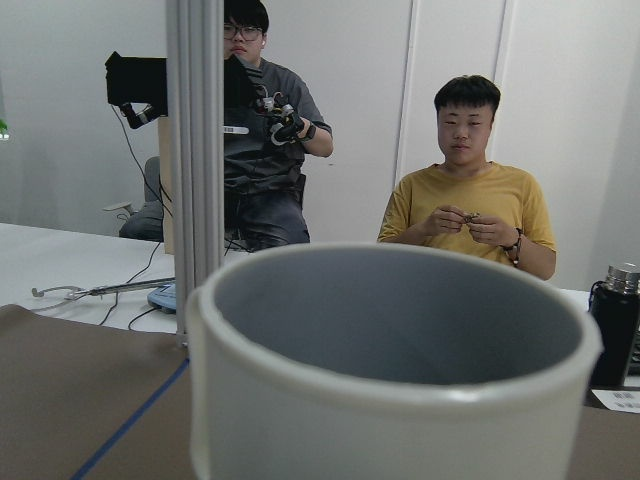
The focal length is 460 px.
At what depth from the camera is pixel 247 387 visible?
9.9 centimetres

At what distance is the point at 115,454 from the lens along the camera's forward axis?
18.80 inches

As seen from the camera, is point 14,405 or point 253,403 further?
point 14,405

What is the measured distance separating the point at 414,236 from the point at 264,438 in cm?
122.0

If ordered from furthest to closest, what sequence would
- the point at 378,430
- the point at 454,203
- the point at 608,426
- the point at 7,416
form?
the point at 454,203, the point at 7,416, the point at 608,426, the point at 378,430

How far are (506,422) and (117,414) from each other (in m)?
0.54

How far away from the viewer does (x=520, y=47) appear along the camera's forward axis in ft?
5.87

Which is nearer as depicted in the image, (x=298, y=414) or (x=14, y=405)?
(x=298, y=414)

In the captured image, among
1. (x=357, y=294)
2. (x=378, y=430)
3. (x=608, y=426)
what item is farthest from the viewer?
(x=608, y=426)

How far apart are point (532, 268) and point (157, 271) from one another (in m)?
0.96

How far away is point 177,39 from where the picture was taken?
23.42 inches

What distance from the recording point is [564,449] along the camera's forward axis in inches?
5.15

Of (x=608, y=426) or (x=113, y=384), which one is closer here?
(x=608, y=426)

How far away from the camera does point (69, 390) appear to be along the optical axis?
577 mm

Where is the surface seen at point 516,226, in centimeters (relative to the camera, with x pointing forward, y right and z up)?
(125.8, 53.1, 3.3)

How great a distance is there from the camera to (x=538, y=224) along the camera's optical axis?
125.2 centimetres

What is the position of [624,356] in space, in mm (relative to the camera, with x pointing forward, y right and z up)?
(668, 440, -171)

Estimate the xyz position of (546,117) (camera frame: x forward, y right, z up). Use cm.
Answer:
(185.3, 90.4, 48.6)

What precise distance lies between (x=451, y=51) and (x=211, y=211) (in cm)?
150.9

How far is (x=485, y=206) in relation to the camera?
4.128 feet

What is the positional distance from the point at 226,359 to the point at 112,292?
3.362 feet

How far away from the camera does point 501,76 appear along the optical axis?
1826 millimetres
